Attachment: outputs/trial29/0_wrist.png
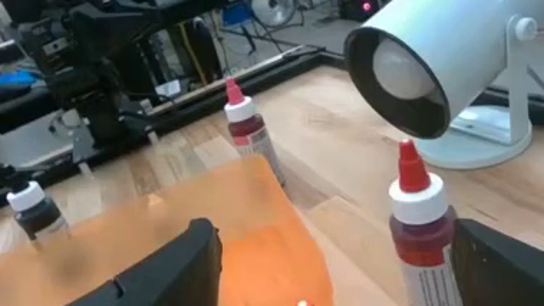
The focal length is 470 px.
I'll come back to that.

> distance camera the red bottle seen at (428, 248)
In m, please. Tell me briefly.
Maybe 0.228 metres.
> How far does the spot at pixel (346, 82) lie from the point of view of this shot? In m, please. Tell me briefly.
I'd say 0.689 metres.
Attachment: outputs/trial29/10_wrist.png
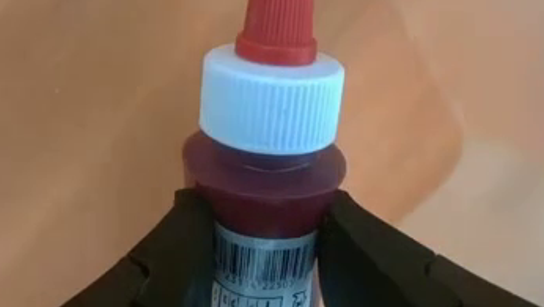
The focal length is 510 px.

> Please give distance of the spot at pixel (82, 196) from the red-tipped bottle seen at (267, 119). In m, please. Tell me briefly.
Somewhere around 0.078 metres.
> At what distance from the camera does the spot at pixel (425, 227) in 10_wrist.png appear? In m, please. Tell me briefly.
0.206 metres from the camera.
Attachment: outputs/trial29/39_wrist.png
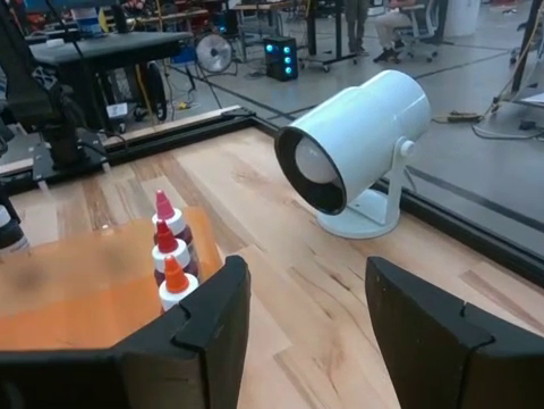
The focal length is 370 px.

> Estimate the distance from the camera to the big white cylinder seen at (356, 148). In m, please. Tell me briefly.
About 0.356 metres from the camera.
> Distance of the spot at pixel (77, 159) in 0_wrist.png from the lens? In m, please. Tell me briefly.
It's roughly 0.687 metres from the lens.
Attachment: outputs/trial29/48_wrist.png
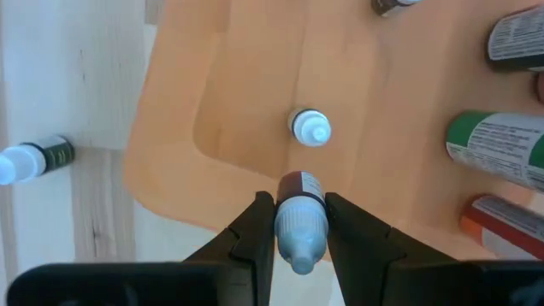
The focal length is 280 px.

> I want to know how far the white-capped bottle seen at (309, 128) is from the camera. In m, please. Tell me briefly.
Roughly 0.130 metres from the viewpoint.
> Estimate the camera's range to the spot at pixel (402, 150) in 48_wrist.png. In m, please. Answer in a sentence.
The camera is 0.175 metres from the spot at pixel (402, 150) in 48_wrist.png.
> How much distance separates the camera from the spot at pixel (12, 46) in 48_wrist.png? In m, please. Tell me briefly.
The depth is 0.151 metres.
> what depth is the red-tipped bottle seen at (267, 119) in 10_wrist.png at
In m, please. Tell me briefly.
It's roughly 0.090 metres from the lens.
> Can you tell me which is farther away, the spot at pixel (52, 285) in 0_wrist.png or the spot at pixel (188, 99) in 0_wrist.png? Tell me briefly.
The spot at pixel (188, 99) in 0_wrist.png is more distant.
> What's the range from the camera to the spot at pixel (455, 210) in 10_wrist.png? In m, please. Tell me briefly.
Looks like 0.209 metres.
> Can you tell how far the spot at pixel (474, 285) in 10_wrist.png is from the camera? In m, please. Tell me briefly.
Maybe 0.069 metres.
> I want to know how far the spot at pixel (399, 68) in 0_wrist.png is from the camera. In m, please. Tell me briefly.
Depth: 0.367 metres.
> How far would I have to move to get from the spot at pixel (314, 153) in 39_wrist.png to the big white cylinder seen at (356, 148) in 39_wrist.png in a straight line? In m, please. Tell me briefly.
That's roughly 0.049 metres.
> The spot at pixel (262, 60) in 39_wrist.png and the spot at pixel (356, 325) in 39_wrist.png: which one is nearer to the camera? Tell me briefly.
The spot at pixel (356, 325) in 39_wrist.png is closest.
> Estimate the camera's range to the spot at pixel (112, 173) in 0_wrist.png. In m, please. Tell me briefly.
Roughly 0.665 metres from the viewpoint.
